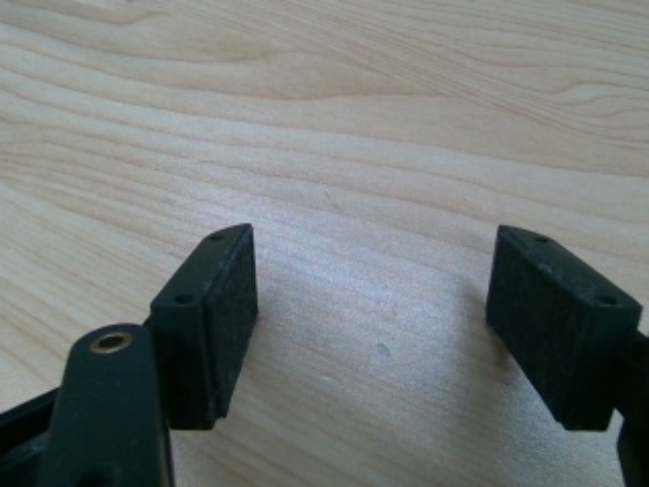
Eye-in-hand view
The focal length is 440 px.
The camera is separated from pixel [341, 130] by 14 centimetres.
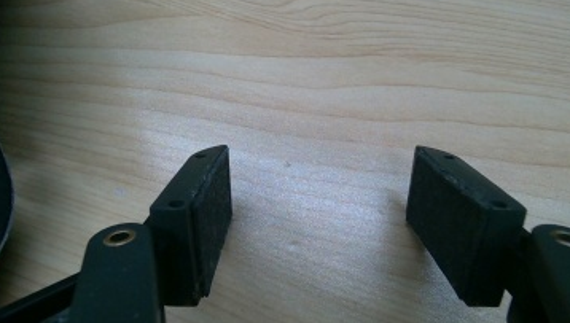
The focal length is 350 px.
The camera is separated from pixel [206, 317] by 10 centimetres.
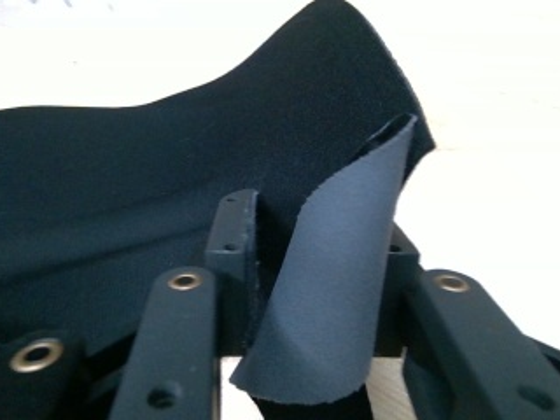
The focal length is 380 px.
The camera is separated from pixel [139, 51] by 22 centimetres.
